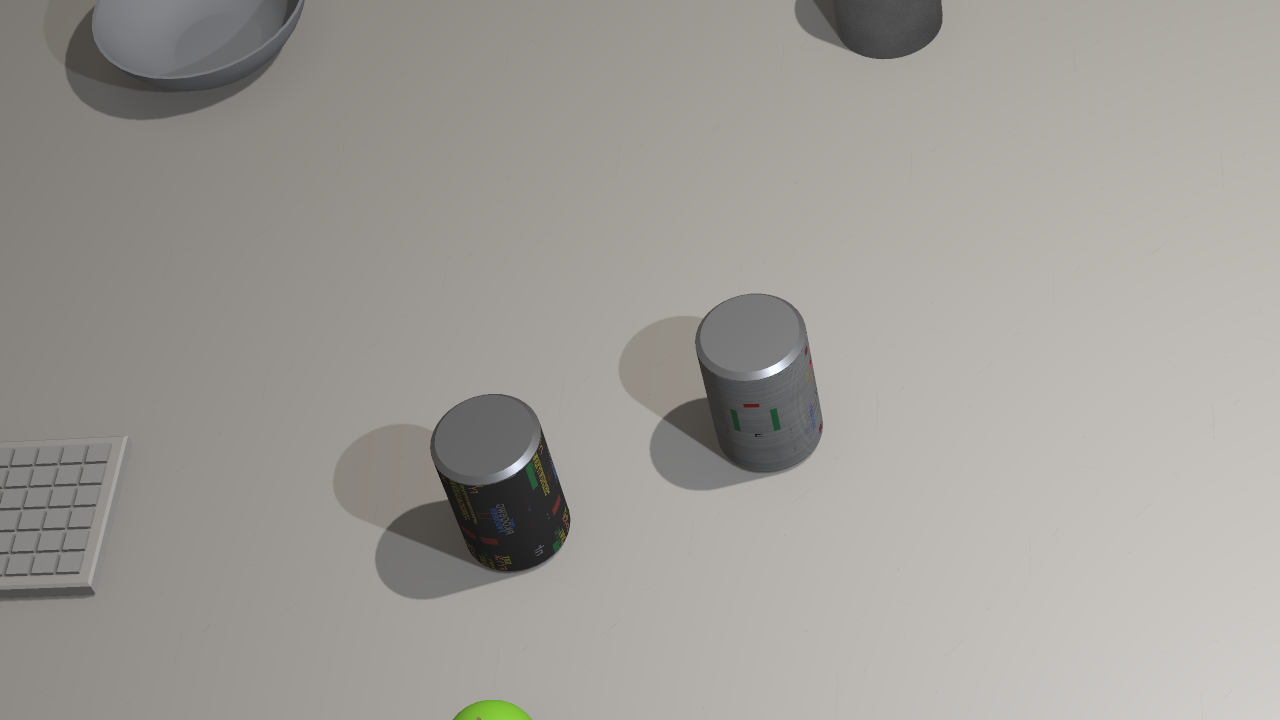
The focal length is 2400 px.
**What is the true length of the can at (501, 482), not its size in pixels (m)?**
Tip to tip, the can at (501, 482) measures about 0.13 meters.

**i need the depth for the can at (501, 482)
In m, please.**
Measured from the camera, the can at (501, 482) is 1.55 meters away.

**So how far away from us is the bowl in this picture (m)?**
The depth of the bowl is 2.02 meters.

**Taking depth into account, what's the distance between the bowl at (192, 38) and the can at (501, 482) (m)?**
The Euclidean distance from the bowl at (192, 38) to the can at (501, 482) measures 0.65 meters.

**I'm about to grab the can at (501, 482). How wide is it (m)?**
Width-wise, the can at (501, 482) comes in at 0.07 meters.

